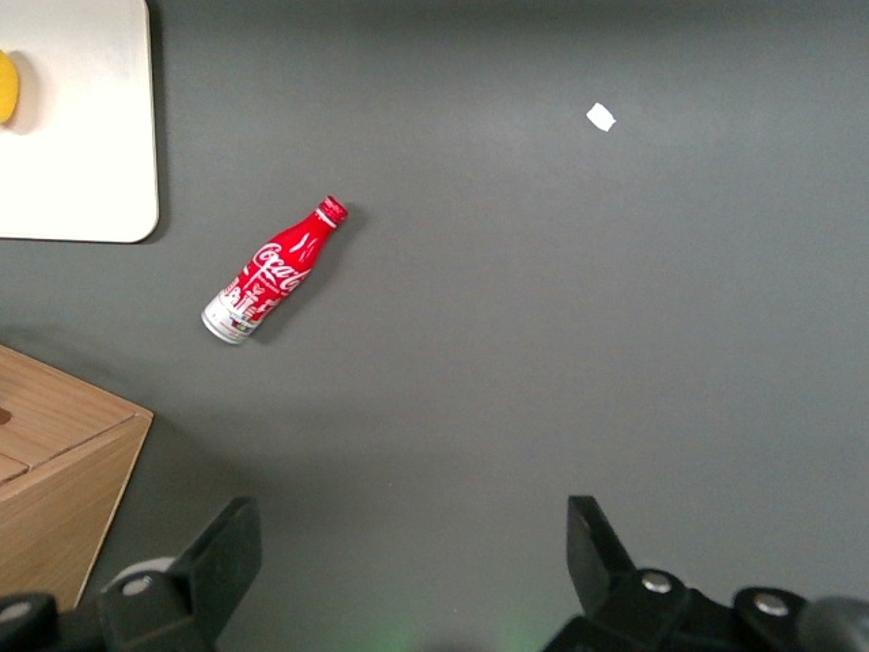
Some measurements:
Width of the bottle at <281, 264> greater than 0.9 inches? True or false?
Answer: True.
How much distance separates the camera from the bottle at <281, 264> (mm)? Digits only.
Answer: 525
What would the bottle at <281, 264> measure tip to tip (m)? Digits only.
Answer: 0.187
